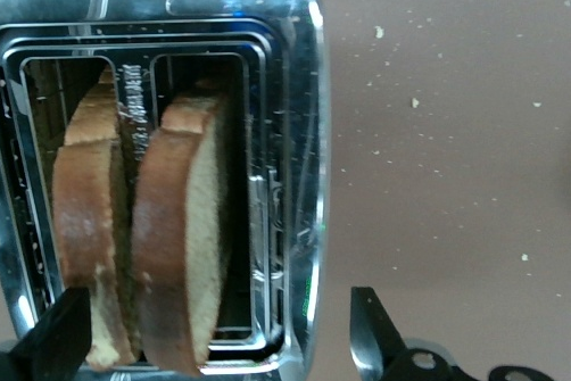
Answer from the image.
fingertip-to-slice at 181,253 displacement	13 mm left, 22 mm up, 14 mm back
